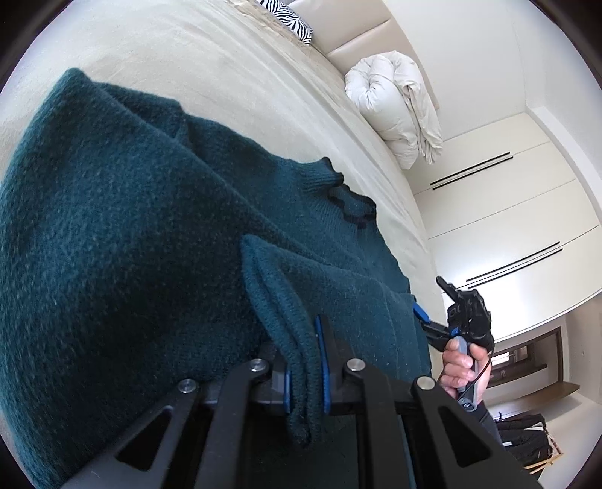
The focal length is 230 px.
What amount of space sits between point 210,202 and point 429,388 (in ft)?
0.373

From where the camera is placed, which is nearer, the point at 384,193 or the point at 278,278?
the point at 278,278

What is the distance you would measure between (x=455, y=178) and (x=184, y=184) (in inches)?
88.41

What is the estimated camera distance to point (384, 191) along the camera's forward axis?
0.539 metres

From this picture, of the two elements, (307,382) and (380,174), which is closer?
(307,382)

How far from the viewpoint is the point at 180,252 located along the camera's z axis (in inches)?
3.12

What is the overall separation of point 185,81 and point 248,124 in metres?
0.066

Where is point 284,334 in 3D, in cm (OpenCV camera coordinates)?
(-0.7, 3.3, 9.4)

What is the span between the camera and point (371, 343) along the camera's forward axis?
0.161 m

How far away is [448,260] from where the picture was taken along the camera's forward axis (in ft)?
5.049

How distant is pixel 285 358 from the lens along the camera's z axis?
87 millimetres

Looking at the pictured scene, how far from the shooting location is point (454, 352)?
0.316 meters

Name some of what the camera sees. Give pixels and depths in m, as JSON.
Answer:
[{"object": "green sweater", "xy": [132, 226], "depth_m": 0.063}, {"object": "bed", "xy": [226, 75], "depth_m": 0.160}]

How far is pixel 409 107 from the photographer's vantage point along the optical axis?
2.845 feet

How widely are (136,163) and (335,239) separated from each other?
0.165 m

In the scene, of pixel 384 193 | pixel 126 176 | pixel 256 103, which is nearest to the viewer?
pixel 126 176

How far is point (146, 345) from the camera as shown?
0.066 meters

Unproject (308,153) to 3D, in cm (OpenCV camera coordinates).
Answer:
(0.9, -11.7, 23.6)
